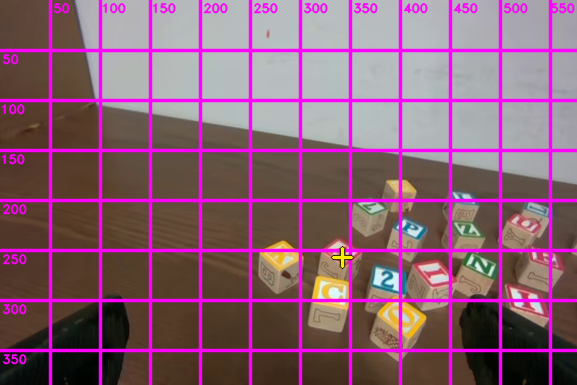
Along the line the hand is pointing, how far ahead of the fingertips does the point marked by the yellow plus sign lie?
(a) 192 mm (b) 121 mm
a
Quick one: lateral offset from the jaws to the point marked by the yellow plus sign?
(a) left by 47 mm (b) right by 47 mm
b
